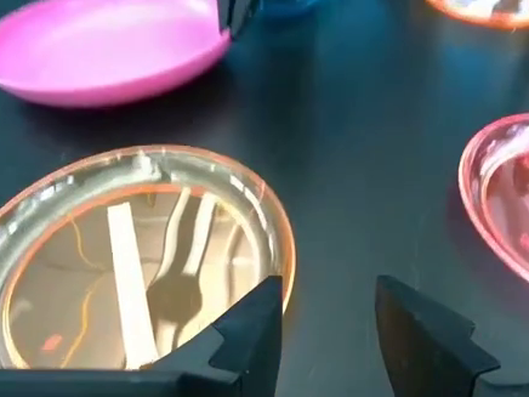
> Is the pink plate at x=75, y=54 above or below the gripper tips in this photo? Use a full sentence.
The pink plate at x=75, y=54 appears above the gripper tips in the photo.
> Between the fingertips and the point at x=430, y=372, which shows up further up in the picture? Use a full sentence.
In the picture, the fingertips appear further up.
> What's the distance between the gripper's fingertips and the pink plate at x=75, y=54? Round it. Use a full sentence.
The separation between the fingertips and the pink plate at x=75, y=54 measures 34 centimeters.
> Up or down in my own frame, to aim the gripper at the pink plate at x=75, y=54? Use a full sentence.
For pointing at the pink plate at x=75, y=54, the required vertical shift in the gripper's frame is up.
